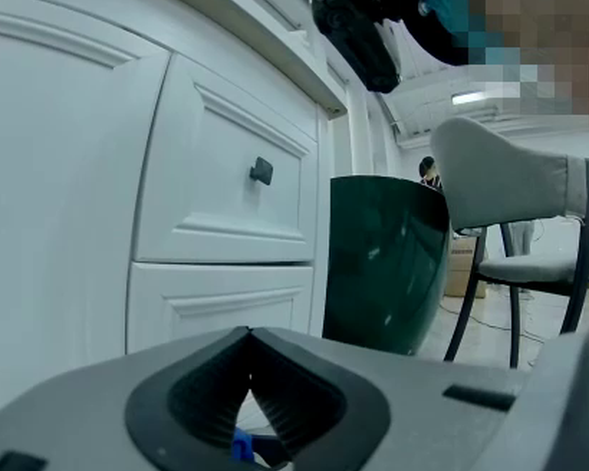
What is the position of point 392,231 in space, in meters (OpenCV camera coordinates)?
(0.331, -0.010, 0.718)

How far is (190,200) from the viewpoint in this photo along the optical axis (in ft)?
0.666

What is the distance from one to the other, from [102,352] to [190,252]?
12.8cm

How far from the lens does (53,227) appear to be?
0.343 ft

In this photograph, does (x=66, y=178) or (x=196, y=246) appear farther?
(x=196, y=246)

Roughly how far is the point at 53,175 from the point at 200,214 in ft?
0.471

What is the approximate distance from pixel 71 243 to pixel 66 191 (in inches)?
1.68

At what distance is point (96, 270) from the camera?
0.132 meters

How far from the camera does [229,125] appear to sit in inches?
9.55

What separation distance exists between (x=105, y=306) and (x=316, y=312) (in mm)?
355

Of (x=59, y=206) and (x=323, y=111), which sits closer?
(x=59, y=206)

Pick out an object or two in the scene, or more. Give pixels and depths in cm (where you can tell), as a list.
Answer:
- chair [517, 198]
- dark green bin [388, 264]: 74.7 cm

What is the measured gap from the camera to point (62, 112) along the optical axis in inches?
3.88

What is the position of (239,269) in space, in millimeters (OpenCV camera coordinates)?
(-67, 42, 257)

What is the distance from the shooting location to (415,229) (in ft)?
2.324

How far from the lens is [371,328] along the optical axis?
0.813 m

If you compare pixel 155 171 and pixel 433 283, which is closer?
pixel 155 171

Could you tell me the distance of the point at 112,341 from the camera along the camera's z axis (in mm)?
139
